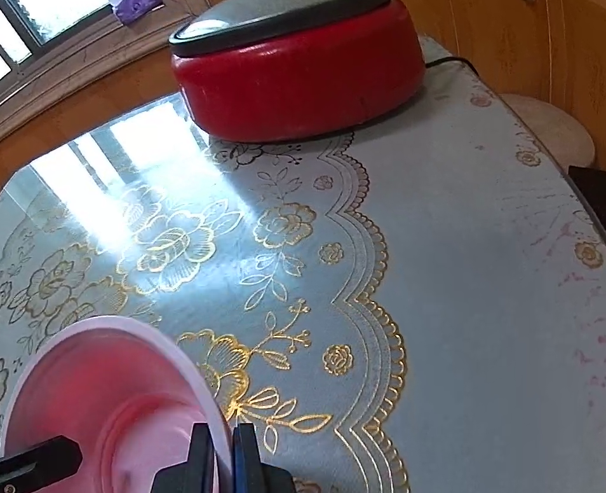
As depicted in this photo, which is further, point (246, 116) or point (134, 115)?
point (134, 115)

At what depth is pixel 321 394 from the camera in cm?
23.0

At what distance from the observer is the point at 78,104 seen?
49.61 inches

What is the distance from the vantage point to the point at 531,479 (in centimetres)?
16.2

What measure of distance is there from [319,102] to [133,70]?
1.11 meters

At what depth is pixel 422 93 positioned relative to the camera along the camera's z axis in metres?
0.47

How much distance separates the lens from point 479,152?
0.36 meters

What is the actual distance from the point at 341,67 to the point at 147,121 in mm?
417

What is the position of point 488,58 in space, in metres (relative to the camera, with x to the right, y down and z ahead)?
(0.688, -0.700, 1.184)

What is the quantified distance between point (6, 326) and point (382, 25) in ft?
1.81

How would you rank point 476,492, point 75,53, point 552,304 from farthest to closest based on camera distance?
point 75,53, point 552,304, point 476,492

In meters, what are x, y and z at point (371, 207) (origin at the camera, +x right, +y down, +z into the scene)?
(0.060, -0.035, 0.338)

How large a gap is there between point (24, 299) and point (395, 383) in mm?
431

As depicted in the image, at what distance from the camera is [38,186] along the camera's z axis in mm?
639

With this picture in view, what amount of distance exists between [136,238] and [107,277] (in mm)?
55

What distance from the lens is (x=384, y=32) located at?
36.9 centimetres

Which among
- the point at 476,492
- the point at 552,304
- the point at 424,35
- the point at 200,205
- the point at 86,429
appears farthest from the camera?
the point at 424,35

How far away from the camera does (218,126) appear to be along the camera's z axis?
451 mm

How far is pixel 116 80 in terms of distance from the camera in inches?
48.07

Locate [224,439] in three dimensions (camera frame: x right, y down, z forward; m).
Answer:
(-0.021, 0.054, 0.099)

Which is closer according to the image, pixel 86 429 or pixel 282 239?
pixel 86 429

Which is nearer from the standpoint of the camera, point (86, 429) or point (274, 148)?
point (86, 429)

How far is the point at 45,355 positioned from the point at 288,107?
34.6 centimetres
